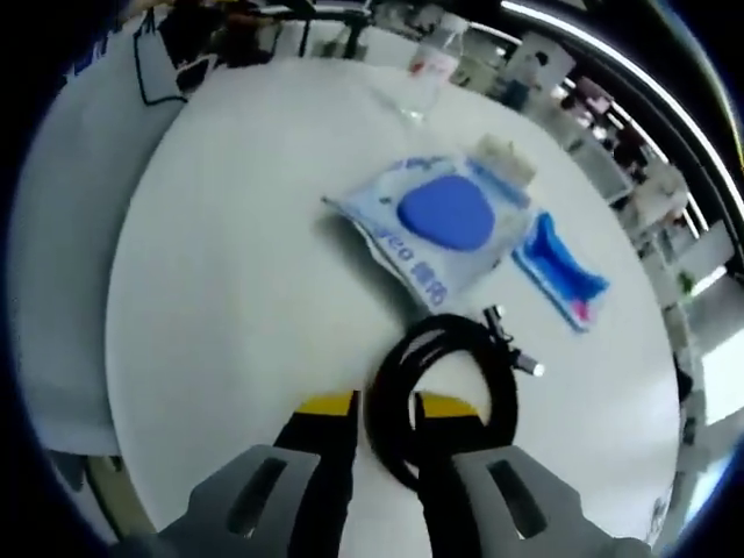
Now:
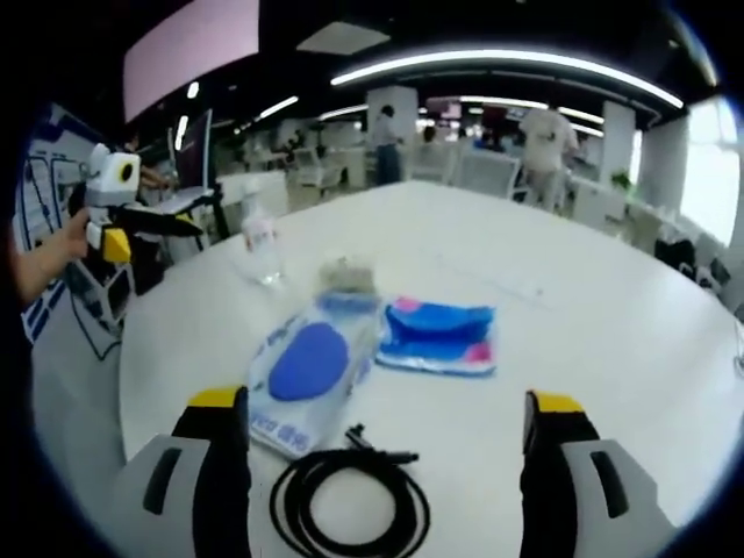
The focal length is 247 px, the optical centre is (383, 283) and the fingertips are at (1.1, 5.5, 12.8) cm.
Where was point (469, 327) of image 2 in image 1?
[585, 282]
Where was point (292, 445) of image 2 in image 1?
[426, 292]
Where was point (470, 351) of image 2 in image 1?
[576, 302]
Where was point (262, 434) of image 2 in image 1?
[391, 259]
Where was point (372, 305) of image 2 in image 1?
[523, 201]
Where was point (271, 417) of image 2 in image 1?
[405, 243]
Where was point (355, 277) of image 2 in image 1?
[515, 167]
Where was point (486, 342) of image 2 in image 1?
[588, 304]
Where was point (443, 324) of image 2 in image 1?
[572, 264]
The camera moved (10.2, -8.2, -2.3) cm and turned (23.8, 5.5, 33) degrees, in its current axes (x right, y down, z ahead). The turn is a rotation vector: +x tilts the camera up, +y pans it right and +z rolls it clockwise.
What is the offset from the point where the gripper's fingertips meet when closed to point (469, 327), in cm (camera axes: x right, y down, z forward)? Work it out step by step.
Same point in image 1: (585, 282)
Lens distortion: too large to triangulate
Estimated depth ≈ 25.9 cm
Right of the camera ≈ 9.5 cm
Down from the camera ≈ 4.8 cm
From the fingertips = (right, down, depth) - fingertips = (9.5, 4.8, 25.9) - (1.1, 5.5, 12.8) = (8.4, -0.7, 13.1) cm
If I closed now, would that point be between the fingertips? no
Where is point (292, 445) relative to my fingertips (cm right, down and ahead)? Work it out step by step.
Same point in image 1: (426, 292)
Lens distortion: too large to triangulate
Estimated depth ≈ 15.9 cm
Right of the camera ≈ -7.4 cm
Down from the camera ≈ 13.2 cm
From the fingertips = (right, down, depth) - fingertips = (-7.4, 13.2, 15.9) - (1.1, 5.5, 12.8) = (-8.5, 7.7, 3.1) cm
If I closed now, would that point be between the fingertips? no
